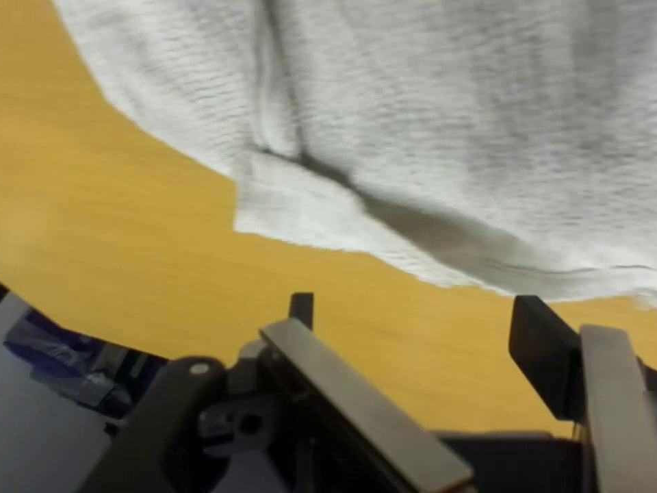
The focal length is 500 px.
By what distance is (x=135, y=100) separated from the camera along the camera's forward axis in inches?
10.82

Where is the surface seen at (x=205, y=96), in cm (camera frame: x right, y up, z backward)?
(-6.3, 7.6, -25.5)

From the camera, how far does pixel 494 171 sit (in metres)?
0.202

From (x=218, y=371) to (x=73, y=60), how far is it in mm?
247

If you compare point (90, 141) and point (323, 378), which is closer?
point (323, 378)

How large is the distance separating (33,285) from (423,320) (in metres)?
0.648

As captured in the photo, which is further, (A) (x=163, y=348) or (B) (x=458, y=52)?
(A) (x=163, y=348)

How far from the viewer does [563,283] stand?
9.16 inches

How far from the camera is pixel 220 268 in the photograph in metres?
0.454

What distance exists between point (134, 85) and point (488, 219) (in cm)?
19.3

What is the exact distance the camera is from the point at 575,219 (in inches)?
7.83

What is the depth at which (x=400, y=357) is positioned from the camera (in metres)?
0.478

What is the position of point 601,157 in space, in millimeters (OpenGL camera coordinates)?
(94, 31, -176)

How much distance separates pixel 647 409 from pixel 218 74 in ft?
0.710

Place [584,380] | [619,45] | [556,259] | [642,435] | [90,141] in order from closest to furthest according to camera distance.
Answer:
[642,435] → [584,380] → [619,45] → [556,259] → [90,141]

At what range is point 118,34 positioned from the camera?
0.787 feet

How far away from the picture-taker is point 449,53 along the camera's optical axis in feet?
0.579

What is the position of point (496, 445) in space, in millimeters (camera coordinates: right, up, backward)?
(31, -36, -92)

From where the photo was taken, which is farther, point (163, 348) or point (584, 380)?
point (163, 348)

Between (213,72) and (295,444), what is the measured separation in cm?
19.1

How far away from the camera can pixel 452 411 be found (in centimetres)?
54.4

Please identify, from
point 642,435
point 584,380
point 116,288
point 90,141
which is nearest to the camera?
point 642,435

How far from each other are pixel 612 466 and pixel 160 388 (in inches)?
3.21
